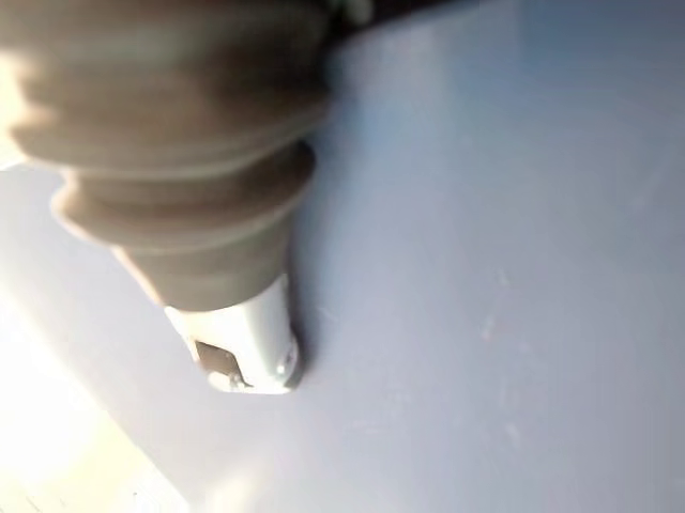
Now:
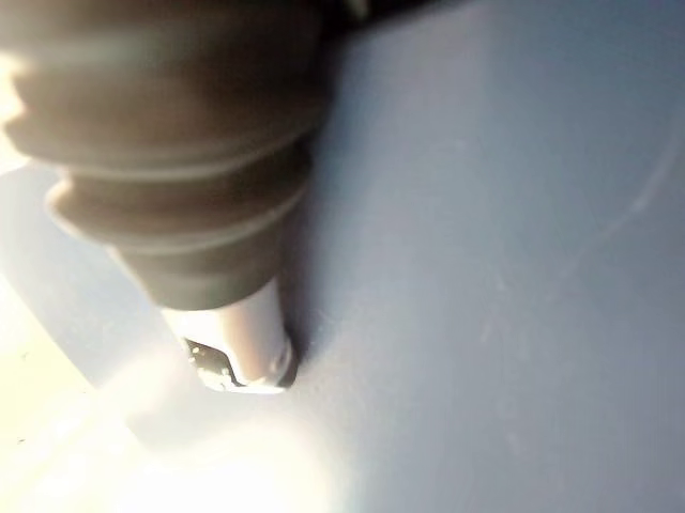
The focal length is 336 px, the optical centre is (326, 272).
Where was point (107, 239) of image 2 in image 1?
moved
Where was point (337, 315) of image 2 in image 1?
moved
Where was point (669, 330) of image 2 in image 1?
out of view
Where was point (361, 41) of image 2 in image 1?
moved
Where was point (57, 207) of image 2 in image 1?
moved
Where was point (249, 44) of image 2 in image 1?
on the gripper
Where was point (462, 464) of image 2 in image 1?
out of view
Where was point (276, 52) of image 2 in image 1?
on the gripper
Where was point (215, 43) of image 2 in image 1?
on the gripper
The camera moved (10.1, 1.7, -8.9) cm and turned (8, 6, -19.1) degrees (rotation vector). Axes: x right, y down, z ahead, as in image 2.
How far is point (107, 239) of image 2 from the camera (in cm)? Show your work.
Match in image 1: it moved, so can't triangulate
Estimated depth ≈ 7.9 cm
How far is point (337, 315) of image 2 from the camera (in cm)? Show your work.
Match in image 1: it moved, so can't triangulate
Estimated depth ≈ 11.7 cm
